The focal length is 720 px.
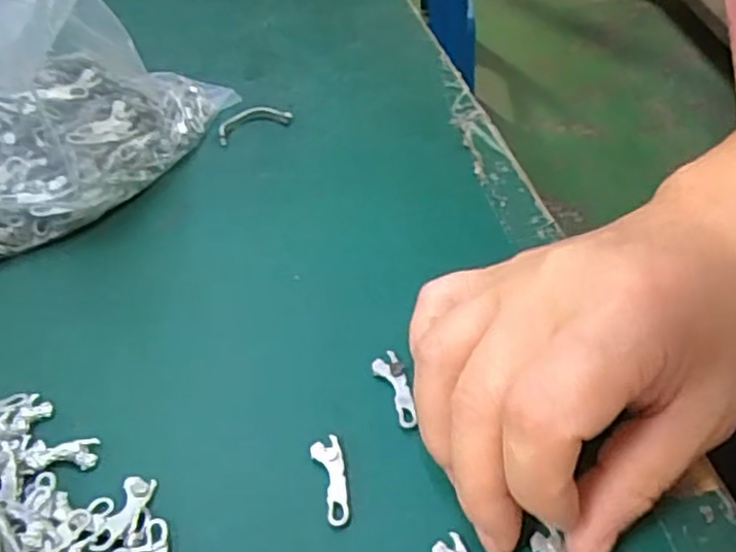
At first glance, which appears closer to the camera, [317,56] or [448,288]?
[448,288]

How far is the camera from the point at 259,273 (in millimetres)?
285

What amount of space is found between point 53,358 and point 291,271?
0.304 ft

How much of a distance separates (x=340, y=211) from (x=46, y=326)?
0.406 ft

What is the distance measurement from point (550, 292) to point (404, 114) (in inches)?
7.02

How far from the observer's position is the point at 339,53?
0.379 m

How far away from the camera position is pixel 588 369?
0.573 ft

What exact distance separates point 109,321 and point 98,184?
5.8cm

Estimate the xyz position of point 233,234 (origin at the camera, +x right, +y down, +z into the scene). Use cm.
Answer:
(-5.5, -1.7, 29.6)

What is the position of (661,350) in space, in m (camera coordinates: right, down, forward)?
(0.073, 0.019, 0.179)

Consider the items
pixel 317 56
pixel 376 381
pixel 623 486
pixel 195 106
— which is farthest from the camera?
pixel 317 56

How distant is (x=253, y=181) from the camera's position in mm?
318

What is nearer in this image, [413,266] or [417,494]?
[417,494]

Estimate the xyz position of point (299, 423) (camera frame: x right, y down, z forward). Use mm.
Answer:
(-23, 50, 243)

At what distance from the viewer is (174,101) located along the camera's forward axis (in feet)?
1.085

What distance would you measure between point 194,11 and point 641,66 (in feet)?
4.437

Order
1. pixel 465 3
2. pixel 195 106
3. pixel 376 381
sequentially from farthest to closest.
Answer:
1. pixel 465 3
2. pixel 195 106
3. pixel 376 381

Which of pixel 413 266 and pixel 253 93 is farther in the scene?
pixel 253 93

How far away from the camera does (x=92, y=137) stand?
0.301 meters

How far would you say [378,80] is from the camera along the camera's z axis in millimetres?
362

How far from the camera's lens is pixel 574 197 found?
131.3 cm

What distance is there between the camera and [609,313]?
0.180m

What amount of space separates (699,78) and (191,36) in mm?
1365
